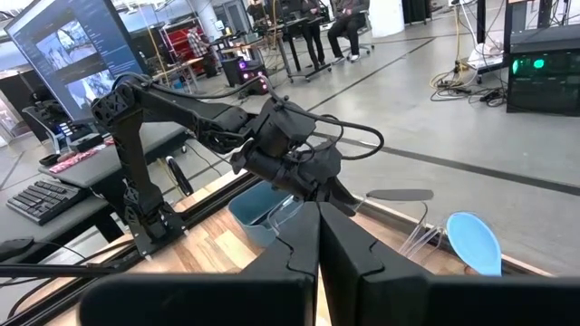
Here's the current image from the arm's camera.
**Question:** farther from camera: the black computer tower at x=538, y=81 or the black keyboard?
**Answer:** black computer tower

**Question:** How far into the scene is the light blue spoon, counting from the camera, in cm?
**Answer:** 41.6

